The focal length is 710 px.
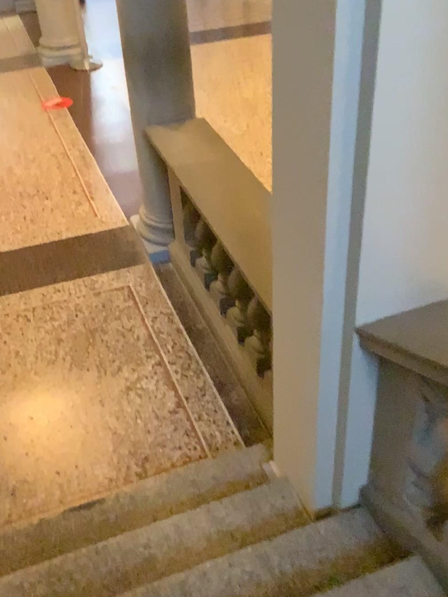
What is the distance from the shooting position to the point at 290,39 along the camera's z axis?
1.80 m

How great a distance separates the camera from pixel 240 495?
2825 millimetres

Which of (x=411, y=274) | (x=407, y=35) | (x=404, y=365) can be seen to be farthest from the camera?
(x=411, y=274)

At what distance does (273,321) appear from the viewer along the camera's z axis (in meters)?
2.43

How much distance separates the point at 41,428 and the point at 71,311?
3.17 ft

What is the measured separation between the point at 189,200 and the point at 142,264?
3.65ft

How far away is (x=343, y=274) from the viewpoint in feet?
6.33

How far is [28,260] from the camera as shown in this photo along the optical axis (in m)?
4.68

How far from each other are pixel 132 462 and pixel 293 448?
998 millimetres

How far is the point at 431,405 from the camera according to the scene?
6.43ft

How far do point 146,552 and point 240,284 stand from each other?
1.49 meters

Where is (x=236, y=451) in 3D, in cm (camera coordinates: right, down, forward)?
(6, 71, 326)

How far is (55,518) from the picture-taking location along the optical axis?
9.56 ft

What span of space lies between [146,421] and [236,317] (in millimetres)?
696

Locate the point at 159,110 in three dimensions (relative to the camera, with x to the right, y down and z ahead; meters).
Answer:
(-0.38, -1.11, 4.25)

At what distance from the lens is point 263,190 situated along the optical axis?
11.3ft

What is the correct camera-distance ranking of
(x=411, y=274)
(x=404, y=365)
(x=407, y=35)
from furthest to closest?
(x=411, y=274) > (x=404, y=365) > (x=407, y=35)

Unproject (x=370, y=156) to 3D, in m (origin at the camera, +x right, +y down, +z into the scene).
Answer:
(0.36, -0.35, 1.74)

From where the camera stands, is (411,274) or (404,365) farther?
(411,274)

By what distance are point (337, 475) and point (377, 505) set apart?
0.17 meters

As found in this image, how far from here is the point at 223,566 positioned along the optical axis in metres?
2.34

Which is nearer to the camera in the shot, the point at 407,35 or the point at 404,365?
the point at 407,35
